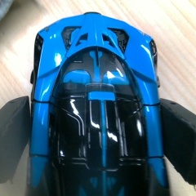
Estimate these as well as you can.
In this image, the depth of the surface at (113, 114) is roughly 7.7 cm.
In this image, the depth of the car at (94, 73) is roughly 8.0 cm.
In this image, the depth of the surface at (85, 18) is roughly 8.8 cm.
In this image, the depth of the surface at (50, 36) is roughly 8.2 cm.
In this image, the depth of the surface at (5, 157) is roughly 6.1 cm.
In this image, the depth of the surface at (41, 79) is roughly 7.7 cm.
